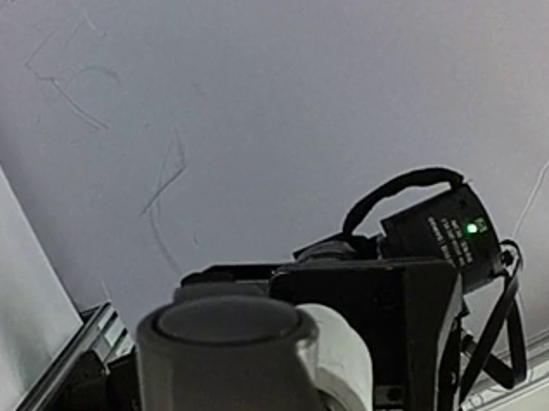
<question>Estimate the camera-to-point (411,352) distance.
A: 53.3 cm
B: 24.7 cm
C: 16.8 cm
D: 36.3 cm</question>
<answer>C: 16.8 cm</answer>
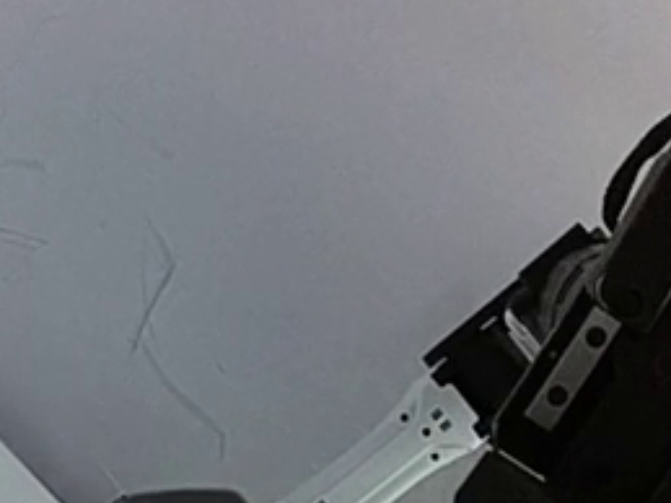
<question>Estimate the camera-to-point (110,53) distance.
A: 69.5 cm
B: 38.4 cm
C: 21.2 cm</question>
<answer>A: 69.5 cm</answer>
